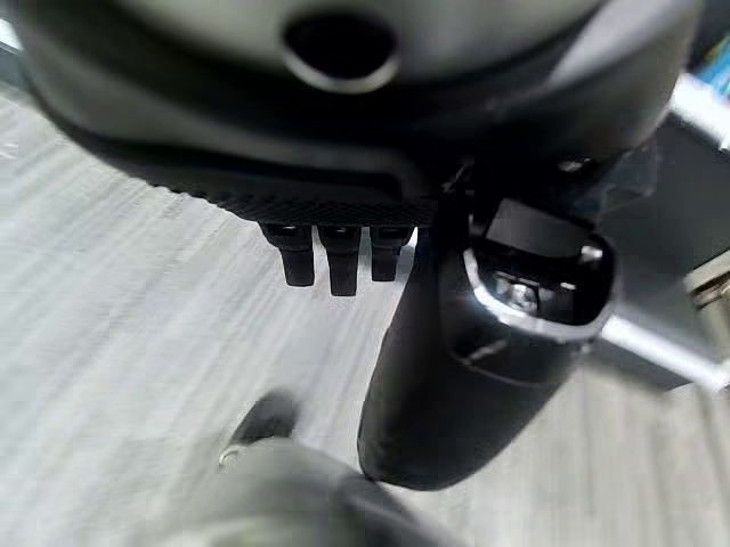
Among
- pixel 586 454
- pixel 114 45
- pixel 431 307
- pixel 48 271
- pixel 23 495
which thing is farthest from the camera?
pixel 586 454

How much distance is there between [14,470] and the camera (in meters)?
0.393

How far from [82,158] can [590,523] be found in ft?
3.468

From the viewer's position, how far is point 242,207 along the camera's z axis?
69 millimetres

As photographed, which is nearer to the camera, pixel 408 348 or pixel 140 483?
pixel 408 348

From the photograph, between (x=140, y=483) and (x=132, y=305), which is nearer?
(x=140, y=483)

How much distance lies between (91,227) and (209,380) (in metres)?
0.302

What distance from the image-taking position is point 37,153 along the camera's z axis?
1.808 feet

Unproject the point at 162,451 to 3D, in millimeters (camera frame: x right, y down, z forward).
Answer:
(-281, 212, 446)

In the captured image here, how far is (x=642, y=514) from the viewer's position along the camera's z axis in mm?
637

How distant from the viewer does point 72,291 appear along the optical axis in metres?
0.488

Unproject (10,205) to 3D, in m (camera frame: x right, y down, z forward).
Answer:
(-0.551, -0.121, 0.507)

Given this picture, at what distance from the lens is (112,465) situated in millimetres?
424

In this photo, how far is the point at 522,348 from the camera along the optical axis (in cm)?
5.3

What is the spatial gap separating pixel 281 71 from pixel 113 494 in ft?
1.822

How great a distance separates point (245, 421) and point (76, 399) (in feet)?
0.680

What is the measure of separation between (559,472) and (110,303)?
2.561 feet

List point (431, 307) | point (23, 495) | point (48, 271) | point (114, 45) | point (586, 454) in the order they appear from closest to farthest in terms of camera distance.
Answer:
point (114, 45) < point (431, 307) < point (23, 495) < point (48, 271) < point (586, 454)

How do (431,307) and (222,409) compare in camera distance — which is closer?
(431,307)

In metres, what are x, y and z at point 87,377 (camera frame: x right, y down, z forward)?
(-0.385, 0.118, 0.452)

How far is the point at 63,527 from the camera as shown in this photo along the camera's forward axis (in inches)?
15.26

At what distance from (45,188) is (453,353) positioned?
28.81 inches

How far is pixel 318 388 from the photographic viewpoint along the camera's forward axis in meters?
0.540
